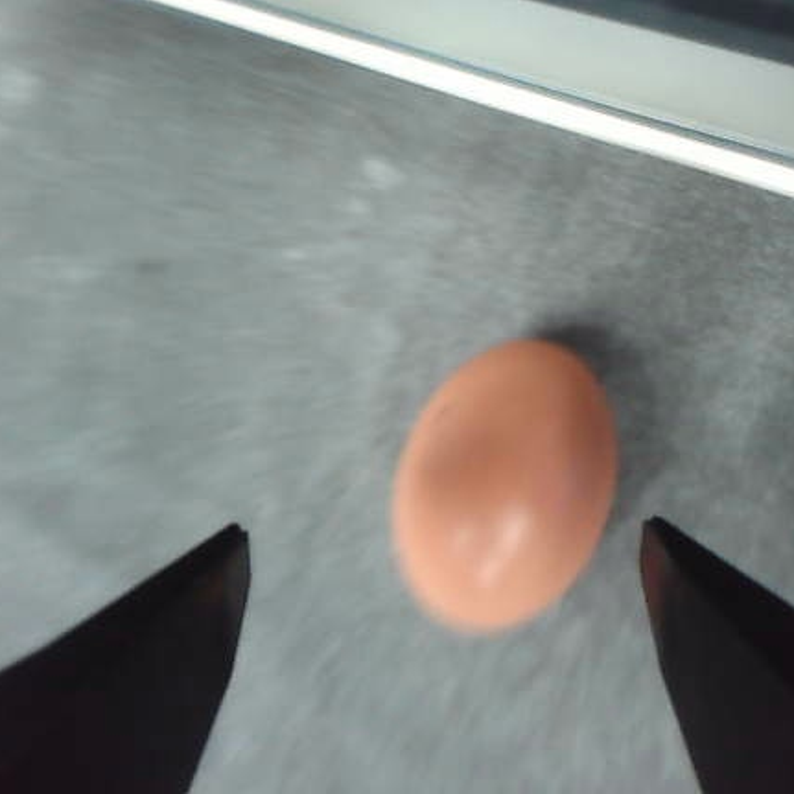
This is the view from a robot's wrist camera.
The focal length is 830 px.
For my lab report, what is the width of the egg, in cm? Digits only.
4.3
